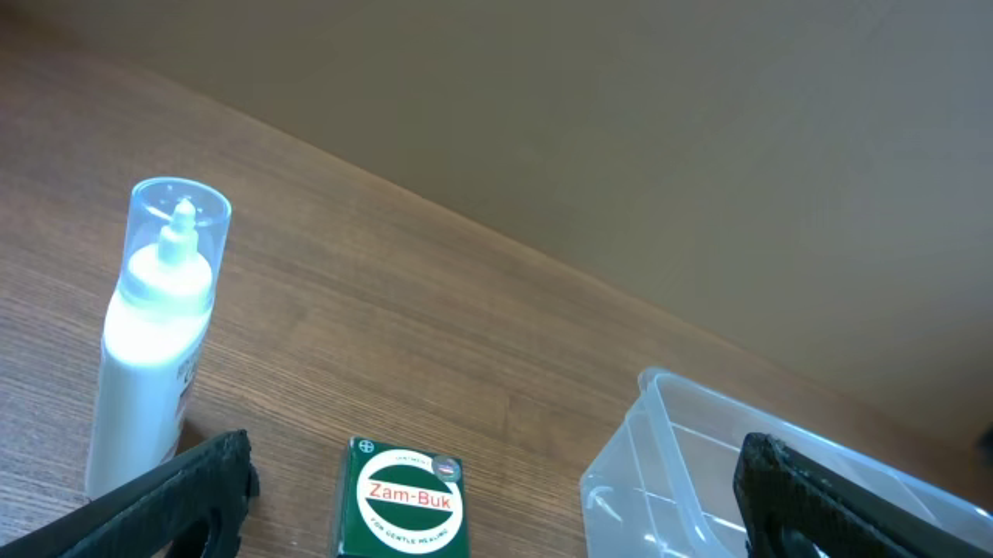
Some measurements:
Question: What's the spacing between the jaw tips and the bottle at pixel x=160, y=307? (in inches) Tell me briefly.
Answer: 5.0 inches away.

